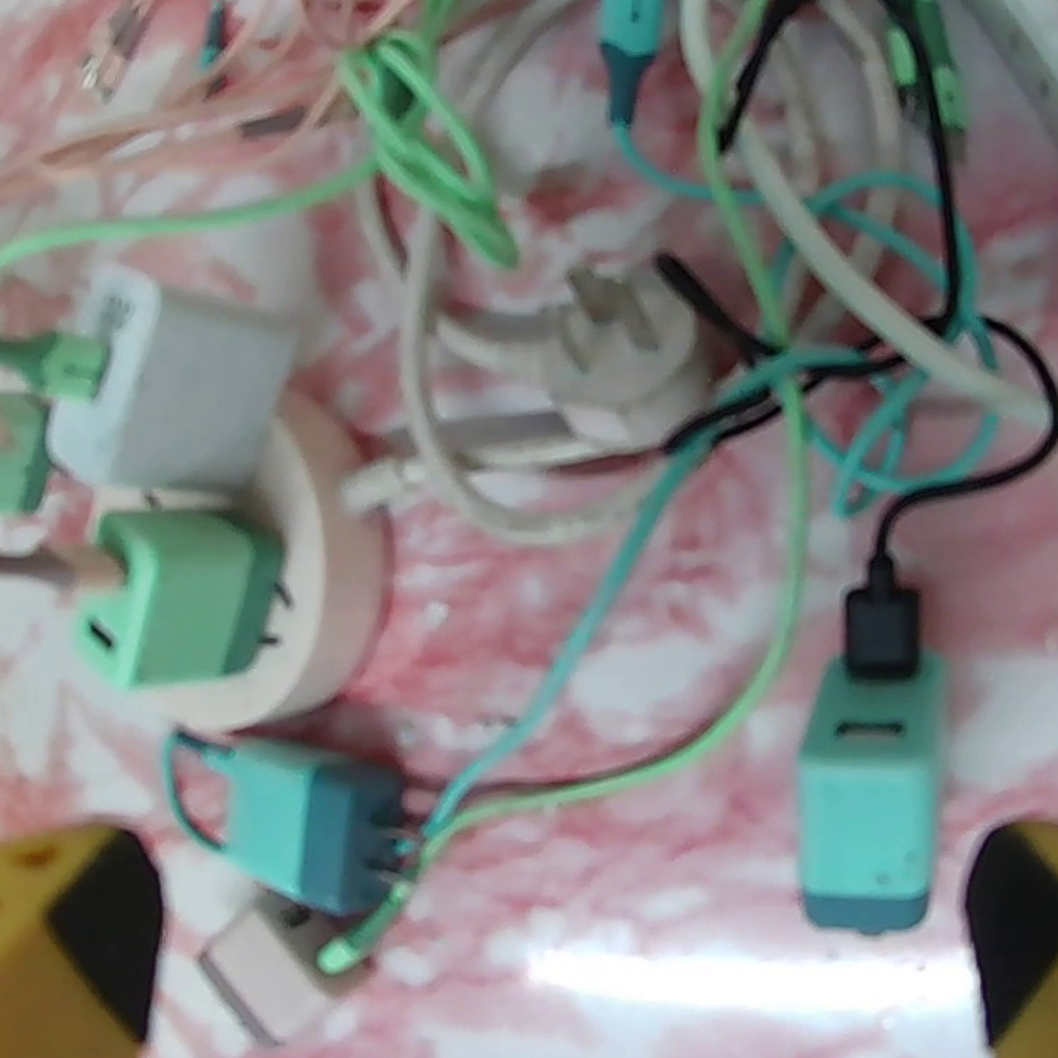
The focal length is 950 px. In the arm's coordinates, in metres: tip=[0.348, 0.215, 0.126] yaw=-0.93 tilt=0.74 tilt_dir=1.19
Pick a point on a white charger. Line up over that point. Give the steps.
White charger: at (170, 379)
Going straight down, the gripper lands at: (815, 726)
Offset right in the image ~ -0.129 m
Offset up in the image ~ 0.079 m
Image right, in the arm's axes = (cos(yaw), sin(yaw)) = (cos(-0.93), sin(-0.93)) = (0.598, -0.802)
Image up, in the arm's axes = (-sin(yaw), cos(yaw)) = (0.802, 0.598)
Move = offset right * image right + offset up * image up = -0.129 * (0.598, -0.802) + 0.079 * (0.802, 0.598) = (-0.014, 0.151) m
Target = tip + move = (0.348, 0.215) + (-0.014, 0.151) = (0.334, 0.366) m
Length of the move = sqrt((-0.014)**2 + 0.151**2) = 0.152 m
Lined up before moving (within 0.02 m)? 0.152 >= 0.02, so no
